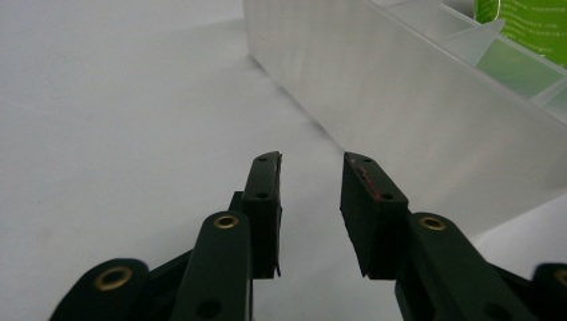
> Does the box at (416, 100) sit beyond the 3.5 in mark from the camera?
yep
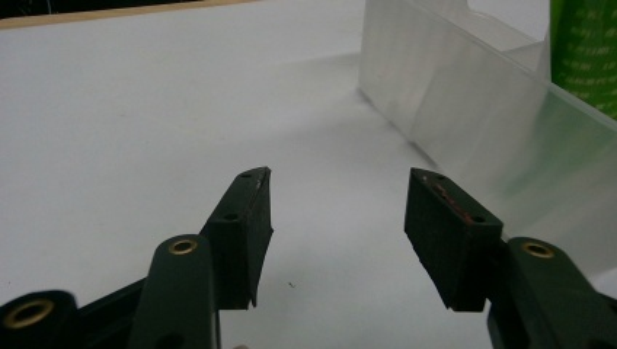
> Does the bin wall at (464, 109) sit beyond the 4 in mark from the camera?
yep
